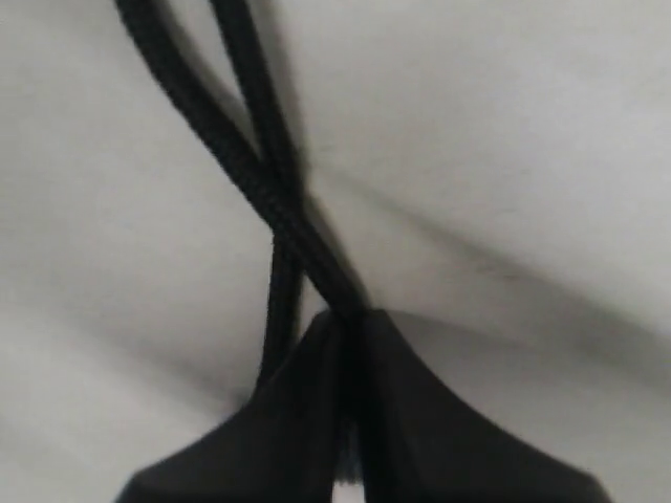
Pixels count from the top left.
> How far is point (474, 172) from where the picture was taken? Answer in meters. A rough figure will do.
0.10 metres
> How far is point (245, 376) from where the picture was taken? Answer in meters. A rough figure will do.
0.13 metres
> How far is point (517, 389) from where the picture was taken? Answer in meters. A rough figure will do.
0.12 metres
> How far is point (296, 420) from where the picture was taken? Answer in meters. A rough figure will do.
0.07 metres
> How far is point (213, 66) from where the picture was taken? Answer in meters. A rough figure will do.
0.11 metres
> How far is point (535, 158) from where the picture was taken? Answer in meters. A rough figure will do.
0.10 metres
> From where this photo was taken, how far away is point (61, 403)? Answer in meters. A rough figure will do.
0.15 metres
